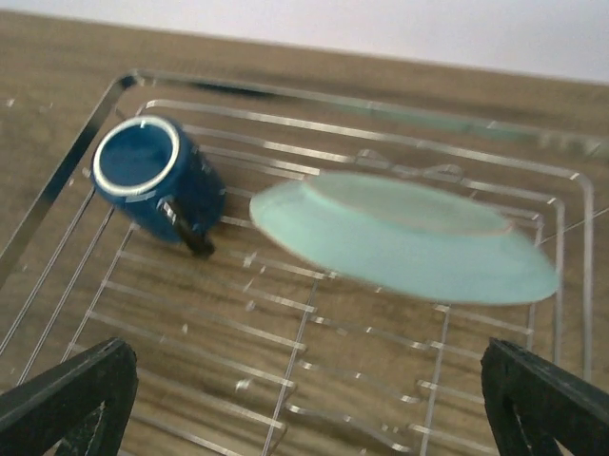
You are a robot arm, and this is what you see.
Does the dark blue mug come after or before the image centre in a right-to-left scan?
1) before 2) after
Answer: 2)
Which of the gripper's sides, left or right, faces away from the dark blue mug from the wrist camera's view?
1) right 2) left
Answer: 1)
